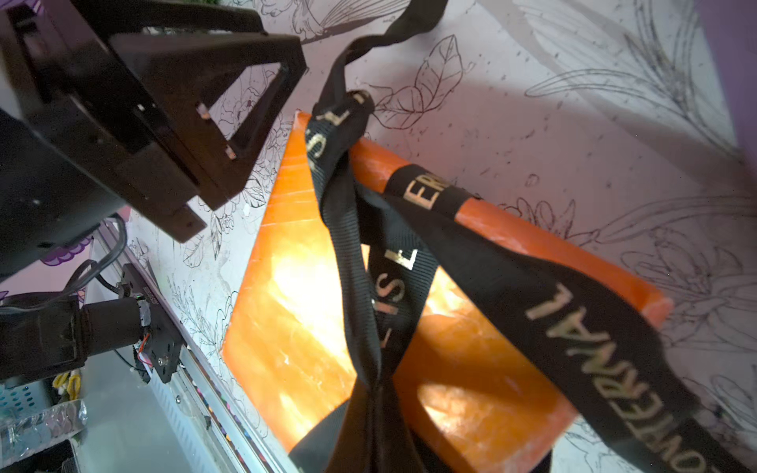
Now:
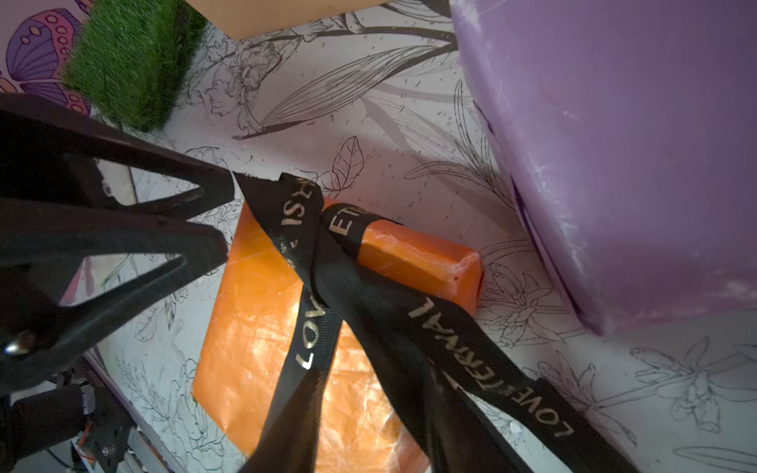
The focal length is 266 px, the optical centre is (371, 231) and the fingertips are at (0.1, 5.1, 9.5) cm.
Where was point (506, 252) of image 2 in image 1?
[690, 213]
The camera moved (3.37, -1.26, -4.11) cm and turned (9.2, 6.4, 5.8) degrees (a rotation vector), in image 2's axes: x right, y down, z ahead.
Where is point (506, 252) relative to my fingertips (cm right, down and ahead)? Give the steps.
Same point in image 1: (690, 213)
Lens distortion: small
With the camera's turn undone = (690, 213) rotated by (-9.2, -6.4, -5.8) degrees = (623, 228)
Shift in x = 623 − 506 = 117 px
Pixels from centre = 623 − 371 = 252 px
Depth = (focal length × move right − pixels from centre × move ahead) / shift = (266 × 3.37 − 252 × (-4.11)) / 117 = (896.42 − (-1035.72)) / 117 = 1932.14 / 117 = 16.5 cm
Right of the camera = (x − centre x) × depth / focal length = (506 − 371) × 16.5 / 266 = 8.4 cm
Down from the camera = (y − centre y) × depth / focal length = (252 − 231) × 16.5 / 266 = 1.3 cm
From the fingertips = (right, down, depth) − fingertips = (8.4, 1.3, 16.5) − (0.1, 5.1, 9.5) = (8.3, -3.8, 7.0) cm
Would the fingertips close on that exact spot? no
